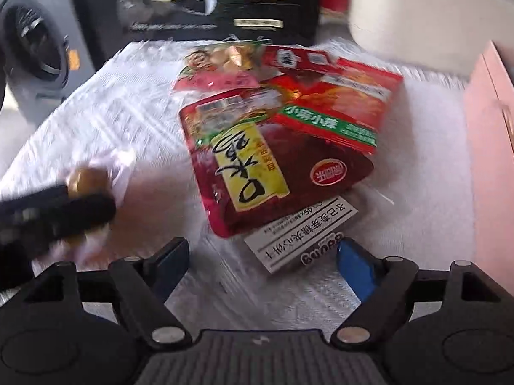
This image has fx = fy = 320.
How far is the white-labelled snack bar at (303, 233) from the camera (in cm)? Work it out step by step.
True span ≈ 2.5 cm
Opposite edges: (295, 213), (314, 257)
Span in the image = √((314 - 295)² + (257 - 213)²) = 48 px
Depth = focal length · true span / span in the image = 320 · 2.5 / 48 = 16.7 cm
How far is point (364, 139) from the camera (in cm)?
17.5
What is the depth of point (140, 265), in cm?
9.3
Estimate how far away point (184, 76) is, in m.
0.24
